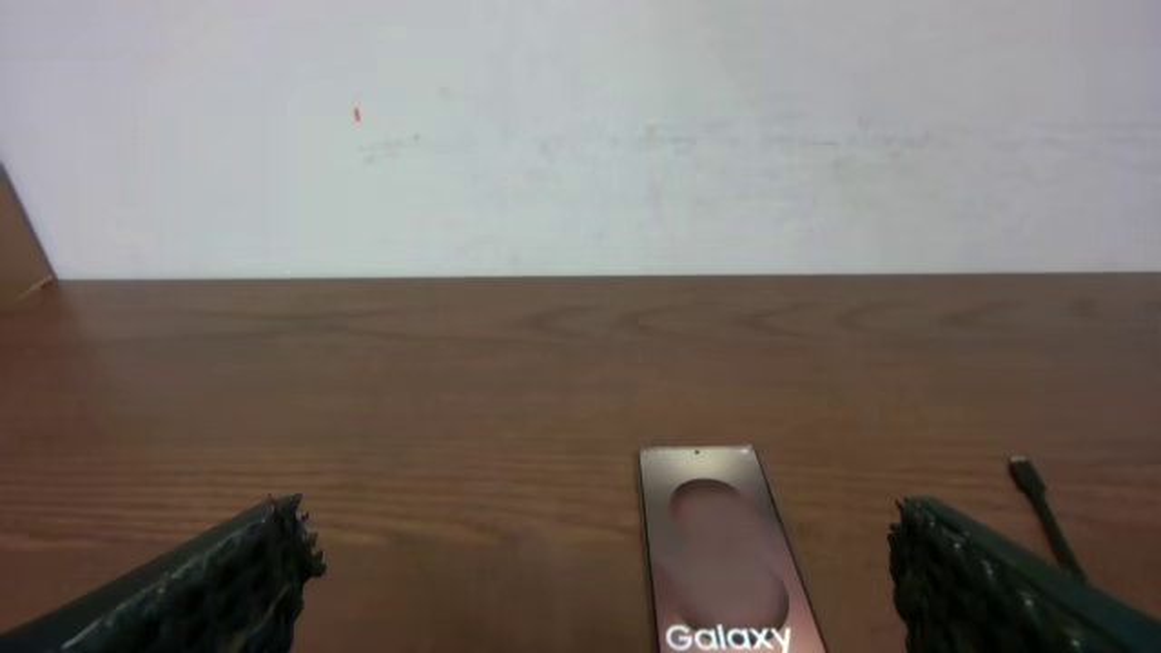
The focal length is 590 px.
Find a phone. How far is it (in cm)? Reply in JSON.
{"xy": [731, 601], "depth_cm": 28.3}
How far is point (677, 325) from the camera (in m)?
0.537
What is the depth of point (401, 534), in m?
0.331
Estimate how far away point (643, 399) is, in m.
0.440
